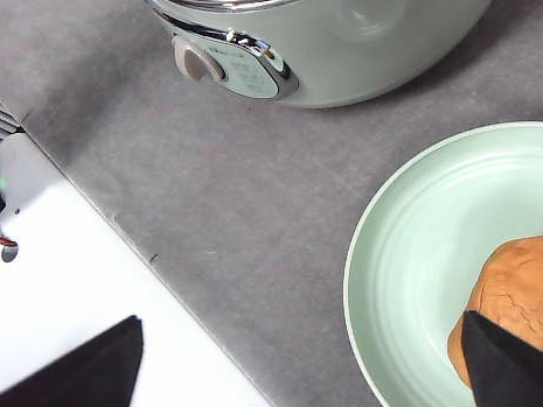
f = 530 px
point 21,311 camera distance (mm) ... 462
farther from camera (point 143,34 vs point 381,286) ... point 143,34
which nearer point 99,179 vs point 356,57 ... point 356,57
point 221,247 z-depth (mm) ... 401
